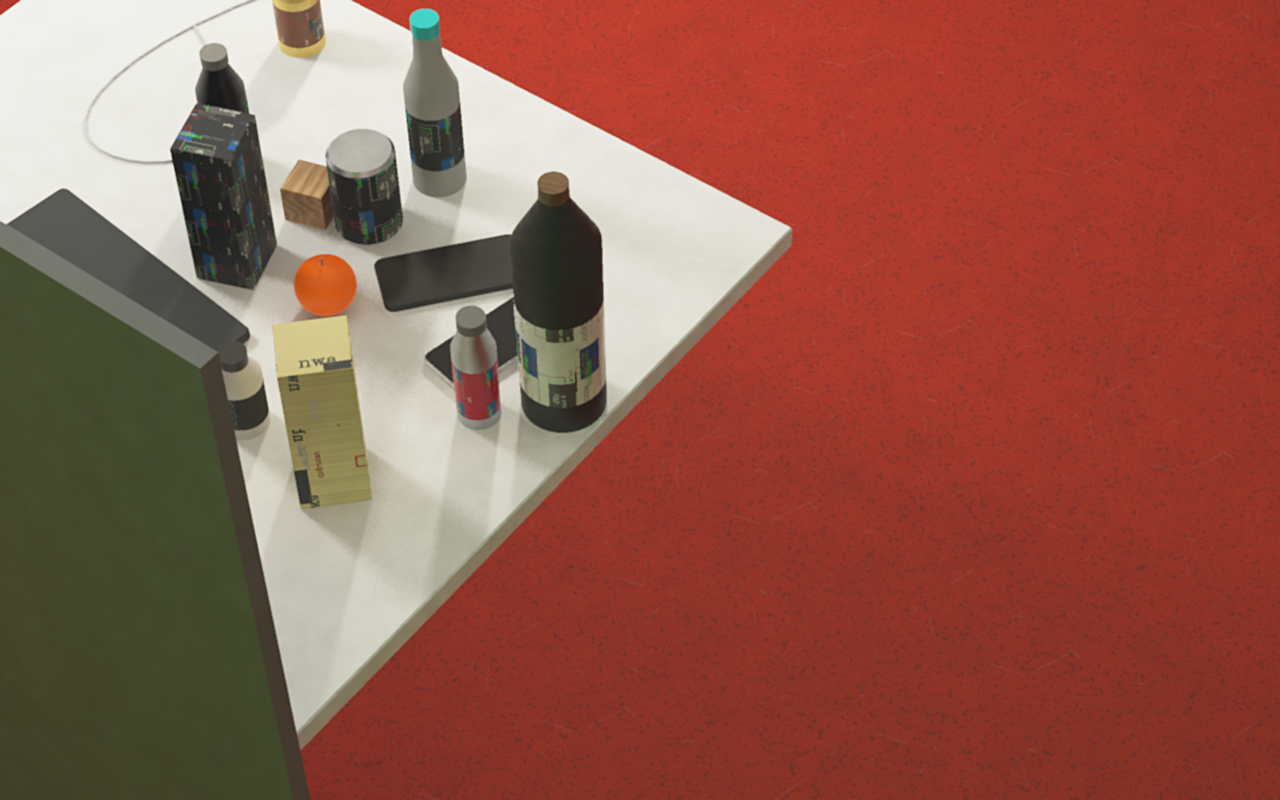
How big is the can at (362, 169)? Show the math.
Actual size: about 12.5 cm
Opposite edges: (356, 129), (373, 244)
Apparent size = sqrt((373 - 356)^2 + (244 - 129)^2) = 116 px
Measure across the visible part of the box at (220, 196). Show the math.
Actual size: about 9.2 cm
Opposite edges: (181, 203), (267, 189)
Apparent size = sqrt((267 - 181)^2 + (203 - 189)^2) = 87 px
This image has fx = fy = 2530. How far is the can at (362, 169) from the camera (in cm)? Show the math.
Distance from the camera = focal length * actual size / apparent size = 2530 * 12.5 / 116 = 272.6 cm
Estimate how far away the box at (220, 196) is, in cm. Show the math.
Distance from the camera = focal length * actual size / apparent size = 2530 * 9.2 / 87 = 267.5 cm
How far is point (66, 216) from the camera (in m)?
2.734
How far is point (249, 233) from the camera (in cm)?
262.8
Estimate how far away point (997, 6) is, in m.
3.868
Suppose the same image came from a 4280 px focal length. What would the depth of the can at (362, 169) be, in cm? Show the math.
Distance from the camera = focal length * actual size / apparent size = 4280 * 12.5 / 116 = 461.2 cm
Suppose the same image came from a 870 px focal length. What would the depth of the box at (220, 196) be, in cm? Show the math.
Distance from the camera = focal length * actual size / apparent size = 870 * 9.2 / 87 = 92.0 cm
